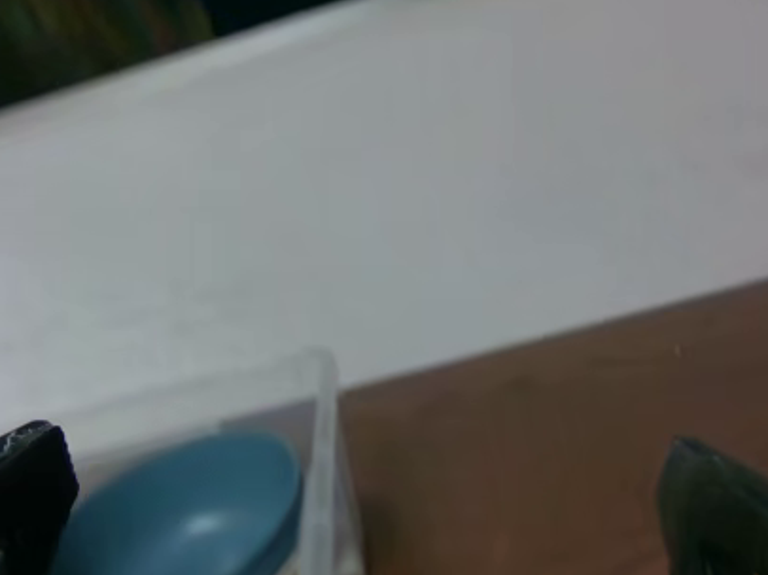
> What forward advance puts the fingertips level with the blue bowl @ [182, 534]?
22.3 centimeters.
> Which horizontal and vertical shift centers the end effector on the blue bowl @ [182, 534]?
Left: 11.8 centimeters; down: 26.9 centimeters.
